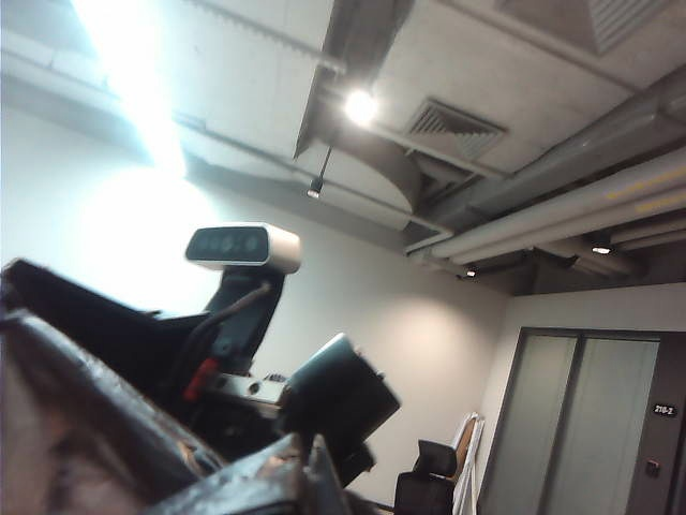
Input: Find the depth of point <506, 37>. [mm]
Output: Somewhere near 2310 millimetres.
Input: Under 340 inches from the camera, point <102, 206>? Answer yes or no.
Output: Yes
